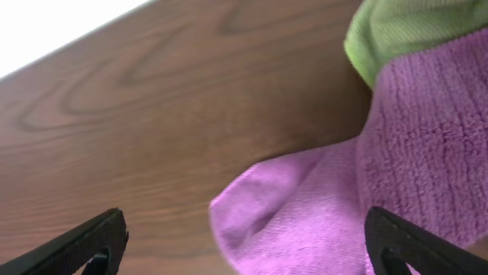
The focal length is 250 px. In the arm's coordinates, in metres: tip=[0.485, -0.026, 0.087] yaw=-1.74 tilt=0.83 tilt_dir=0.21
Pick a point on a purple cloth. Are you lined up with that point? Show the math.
Purple cloth: pixel (409, 168)
Spot straight below the gripper: (285, 224)
Error right in the image: about 0.071 m
Error up in the image: about 0.029 m
Image right, in the arm's axes = (cos(yaw), sin(yaw)) = (cos(-1.74), sin(-1.74)) = (-0.168, -0.986)
Image up, in the arm's axes = (-sin(yaw), cos(yaw)) = (0.986, -0.168)
Move = error right * image right + error up * image up = 0.071 * (-0.168, -0.986) + 0.029 * (0.986, -0.168) = (0.017, -0.075) m
Goal = tip + move = (0.485, -0.026) + (0.017, -0.075) = (0.502, -0.101) m
Length of the move = sqrt(0.017^2 + (-0.075)^2) = 0.077 m
Lined up (within 0.02 m)? 0.077 >= 0.02, so no
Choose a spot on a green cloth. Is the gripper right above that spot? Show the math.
Green cloth: pixel (399, 27)
Spot straight below the gripper: (285, 224)
Error right in the image: about 0.079 m
Error up in the image: about 0.110 m
Image right, in the arm's axes = (cos(yaw), sin(yaw)) = (cos(-1.74), sin(-1.74)) = (-0.168, -0.986)
Image up, in the arm's axes = (-sin(yaw), cos(yaw)) = (0.986, -0.168)
Move = error right * image right + error up * image up = 0.079 * (-0.168, -0.986) + 0.110 * (0.986, -0.168) = (0.095, -0.096) m
Goal = tip + move = (0.485, -0.026) + (0.095, -0.096) = (0.580, -0.122) m
Length of the move = sqrt(0.095^2 + (-0.096)^2) = 0.135 m
Lined up (within 0.02 m)? 0.135 >= 0.02, so no
